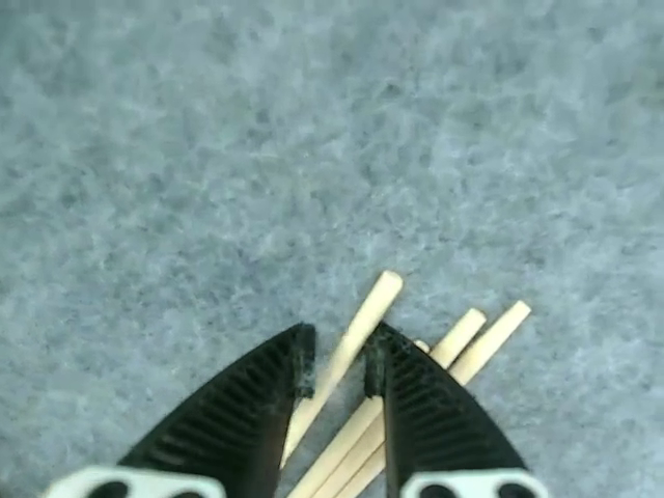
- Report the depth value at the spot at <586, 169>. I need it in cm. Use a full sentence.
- Relative to the camera, the spot at <586, 169> sits at a depth of 10 cm.
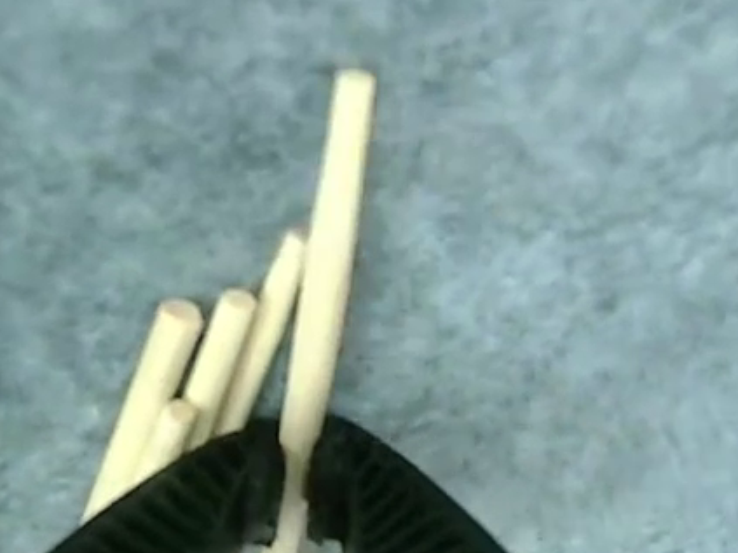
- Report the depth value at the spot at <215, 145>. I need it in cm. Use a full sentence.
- Relative to the camera, the spot at <215, 145> sits at a depth of 8 cm.
